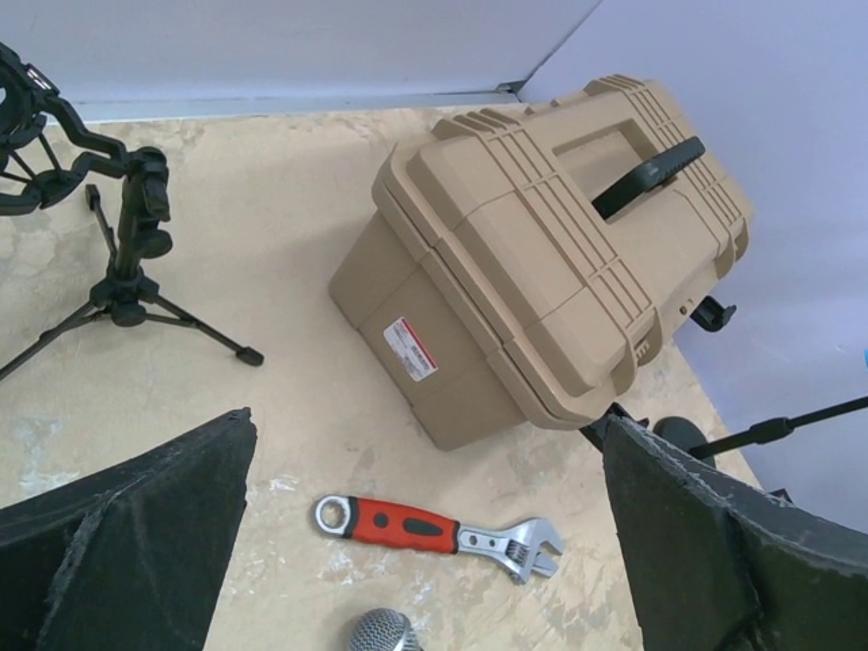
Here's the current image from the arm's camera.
> If you push the silver microphone sideways from its left side, as seen from the camera, does it move away from the gripper or toward the gripper?
Toward the gripper
> To measure how far the silver microphone is from the gripper, holding the tape's zero end at the silver microphone, which way would the tape run as seen from the camera, right or left?
Right
